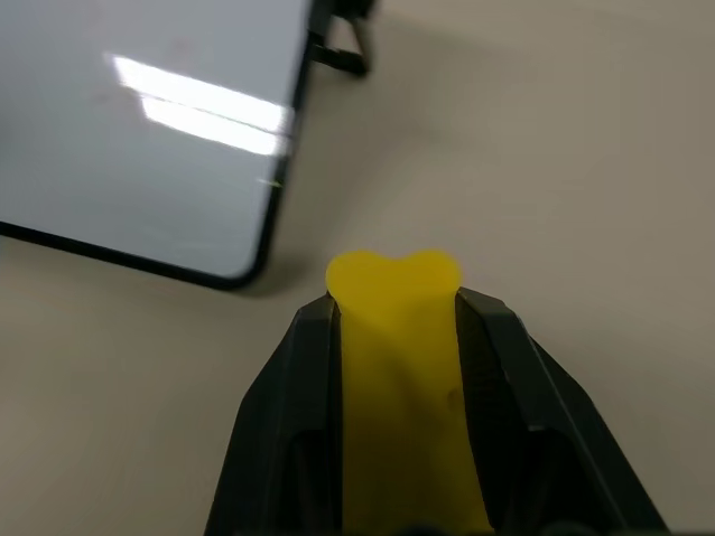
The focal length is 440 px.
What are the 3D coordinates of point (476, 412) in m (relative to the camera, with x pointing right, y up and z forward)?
(0.021, -0.026, 0.080)

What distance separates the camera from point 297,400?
6.5 cm

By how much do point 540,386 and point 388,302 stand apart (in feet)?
0.12

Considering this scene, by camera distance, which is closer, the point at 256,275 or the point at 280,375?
the point at 280,375

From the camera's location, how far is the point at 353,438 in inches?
3.45

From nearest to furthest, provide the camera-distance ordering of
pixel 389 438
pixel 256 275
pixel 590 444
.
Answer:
pixel 590 444
pixel 389 438
pixel 256 275

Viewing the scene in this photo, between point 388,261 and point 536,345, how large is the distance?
37 mm

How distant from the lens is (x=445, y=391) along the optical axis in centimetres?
8.8

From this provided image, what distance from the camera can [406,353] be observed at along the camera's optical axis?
9.0 centimetres

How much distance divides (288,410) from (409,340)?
0.03m

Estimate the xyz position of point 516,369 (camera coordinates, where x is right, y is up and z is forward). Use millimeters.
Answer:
(24, -16, 68)

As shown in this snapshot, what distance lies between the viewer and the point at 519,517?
2.64 inches

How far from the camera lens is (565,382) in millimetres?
68

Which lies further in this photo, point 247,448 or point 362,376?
point 362,376

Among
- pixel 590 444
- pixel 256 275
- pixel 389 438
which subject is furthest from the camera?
pixel 256 275

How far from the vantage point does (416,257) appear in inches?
4.00

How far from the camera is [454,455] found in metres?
0.09

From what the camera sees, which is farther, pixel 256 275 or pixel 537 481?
pixel 256 275

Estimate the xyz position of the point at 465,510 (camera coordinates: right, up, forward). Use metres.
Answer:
(0.020, -0.045, 0.082)

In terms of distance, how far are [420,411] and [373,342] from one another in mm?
17

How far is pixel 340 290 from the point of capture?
96 mm
